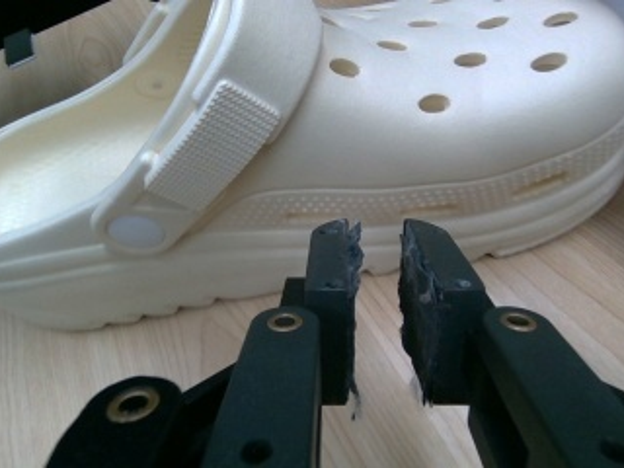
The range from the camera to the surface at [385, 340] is 148 mm.
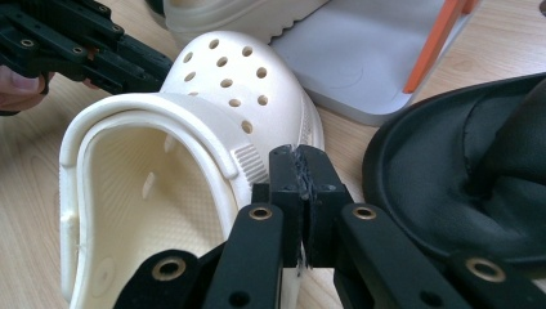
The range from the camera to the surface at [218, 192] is 92 mm.
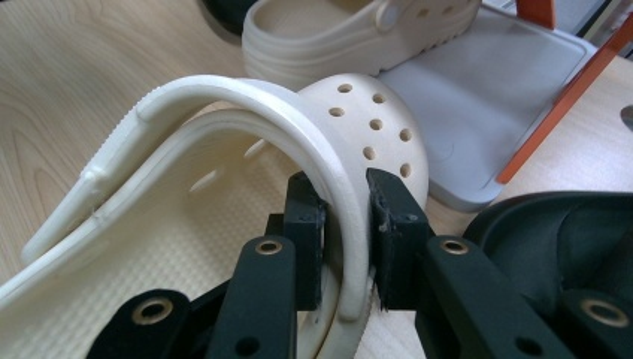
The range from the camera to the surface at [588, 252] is 180 mm.
